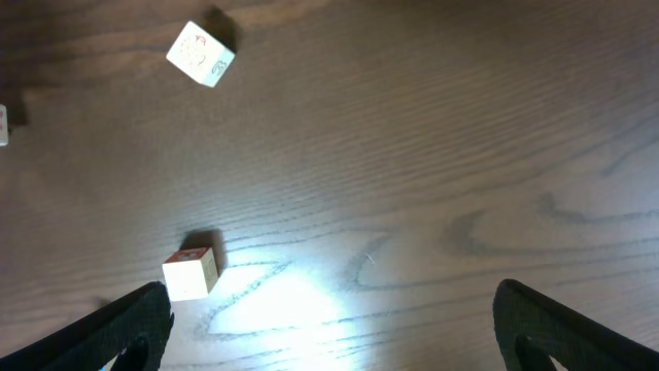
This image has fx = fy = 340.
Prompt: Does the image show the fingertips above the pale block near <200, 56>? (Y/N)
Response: N

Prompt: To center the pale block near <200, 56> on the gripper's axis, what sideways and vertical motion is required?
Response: Left 0.087 m, up 0.056 m

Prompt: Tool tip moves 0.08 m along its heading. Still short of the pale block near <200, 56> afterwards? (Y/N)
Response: Y

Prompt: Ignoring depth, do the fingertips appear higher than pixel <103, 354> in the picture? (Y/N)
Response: Y

